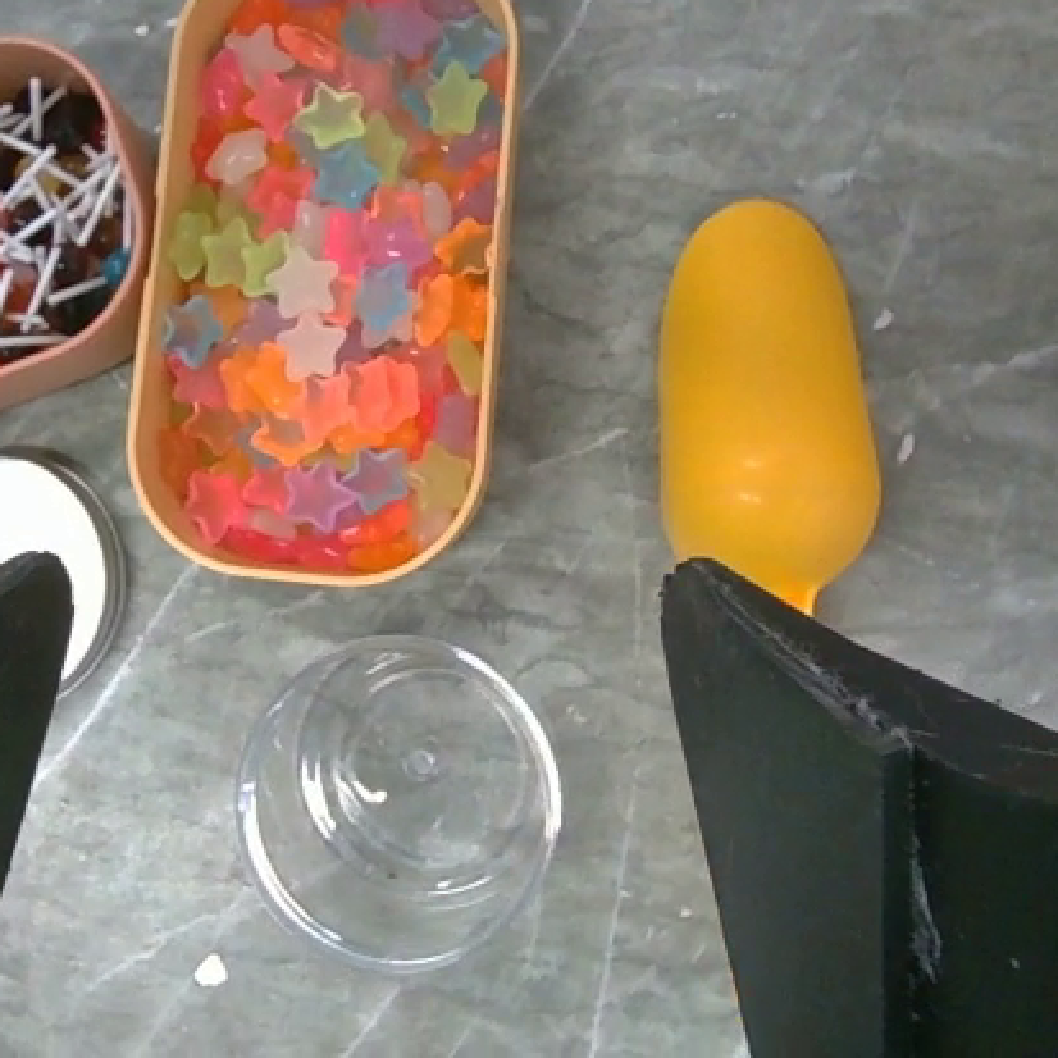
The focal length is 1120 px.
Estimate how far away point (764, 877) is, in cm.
10.7
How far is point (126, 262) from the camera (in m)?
0.336
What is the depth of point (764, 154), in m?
0.345
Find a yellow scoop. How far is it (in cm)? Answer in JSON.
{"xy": [767, 449], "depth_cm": 30.0}
